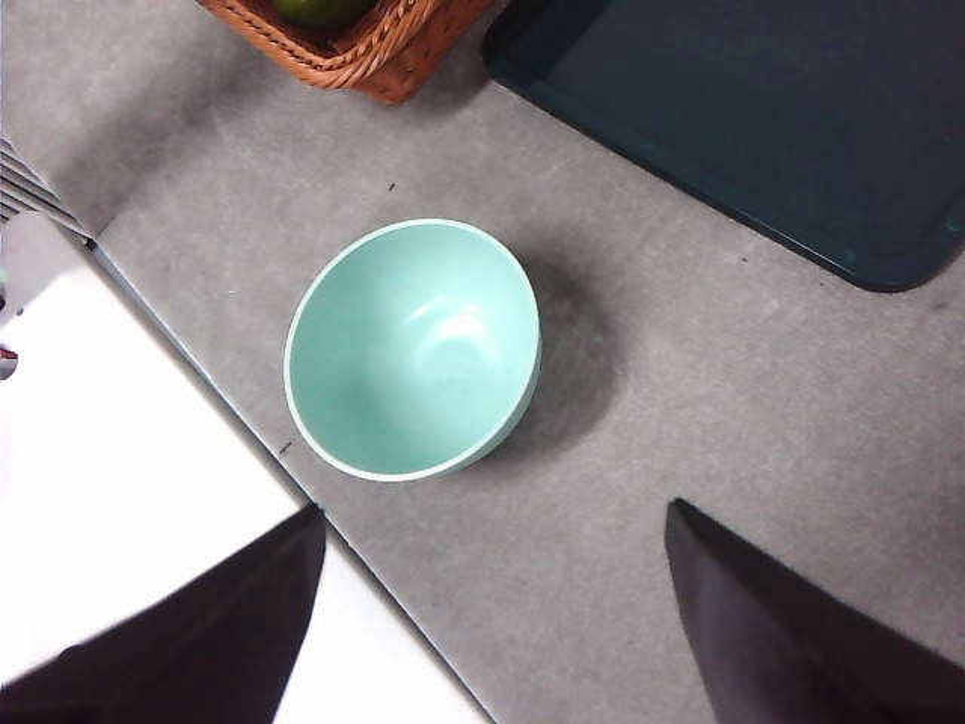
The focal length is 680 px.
> Given the gripper's current pointing direction, how far ahead of the fingertips is the bowl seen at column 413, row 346?
22.6 cm
> Need to know: does aligning with the bowl require a leftward move of the jaws? Yes or no?
yes
